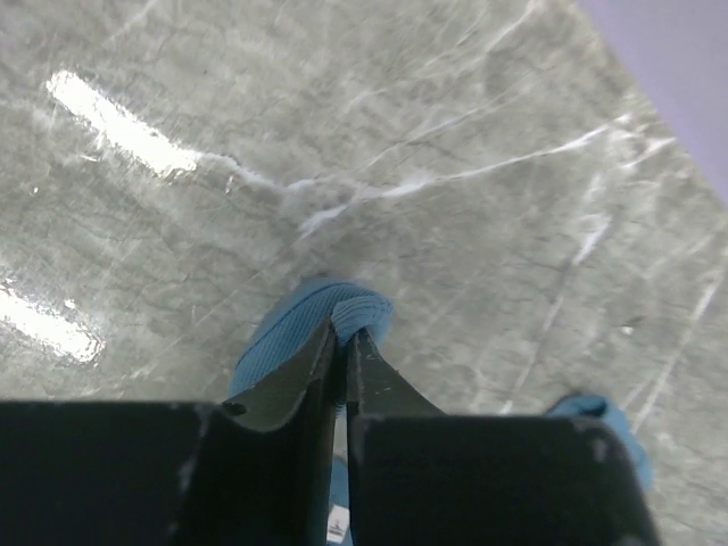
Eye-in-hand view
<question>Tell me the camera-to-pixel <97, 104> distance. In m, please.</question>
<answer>0.15 m</answer>
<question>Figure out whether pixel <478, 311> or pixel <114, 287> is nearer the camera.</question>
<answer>Pixel <114, 287></answer>
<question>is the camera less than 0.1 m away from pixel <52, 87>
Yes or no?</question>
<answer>No</answer>
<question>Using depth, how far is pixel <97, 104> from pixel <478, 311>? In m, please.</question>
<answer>0.18 m</answer>
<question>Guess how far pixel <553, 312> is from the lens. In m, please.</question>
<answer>0.23 m</answer>
